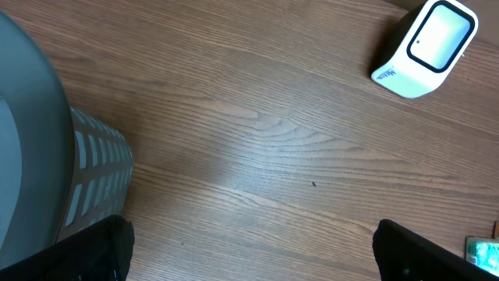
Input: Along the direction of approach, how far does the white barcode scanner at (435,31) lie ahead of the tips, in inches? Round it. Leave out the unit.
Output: 13
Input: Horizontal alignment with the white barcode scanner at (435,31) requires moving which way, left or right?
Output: right
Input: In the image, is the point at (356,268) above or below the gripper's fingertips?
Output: below
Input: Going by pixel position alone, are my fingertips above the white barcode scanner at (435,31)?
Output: no
